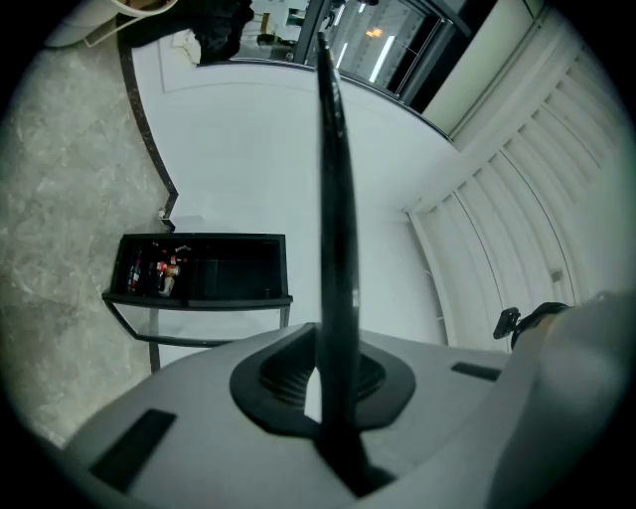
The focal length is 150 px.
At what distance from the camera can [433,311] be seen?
142.6cm

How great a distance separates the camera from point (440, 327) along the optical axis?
1.369m

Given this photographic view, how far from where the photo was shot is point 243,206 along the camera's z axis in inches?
48.32

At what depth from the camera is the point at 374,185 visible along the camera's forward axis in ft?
4.440

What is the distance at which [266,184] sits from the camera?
1192 mm

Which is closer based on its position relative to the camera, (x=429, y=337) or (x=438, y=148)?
(x=438, y=148)

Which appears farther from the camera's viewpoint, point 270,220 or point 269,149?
point 270,220

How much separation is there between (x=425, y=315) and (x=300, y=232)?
1609 mm

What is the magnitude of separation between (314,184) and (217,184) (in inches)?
33.46

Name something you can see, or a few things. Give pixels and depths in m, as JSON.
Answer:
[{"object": "shelf", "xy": [238, 268], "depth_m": 0.947}]

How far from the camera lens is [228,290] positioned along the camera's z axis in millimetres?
879

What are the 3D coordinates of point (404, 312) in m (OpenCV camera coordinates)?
(0.876, 0.604, 1.324)

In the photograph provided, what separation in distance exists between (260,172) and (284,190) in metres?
0.273

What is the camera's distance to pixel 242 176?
106.8 cm

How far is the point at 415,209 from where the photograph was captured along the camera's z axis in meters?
1.675

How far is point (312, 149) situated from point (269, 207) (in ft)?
2.045

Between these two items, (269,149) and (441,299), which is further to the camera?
(441,299)

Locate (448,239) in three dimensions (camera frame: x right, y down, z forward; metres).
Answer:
(1.537, -0.158, 1.430)
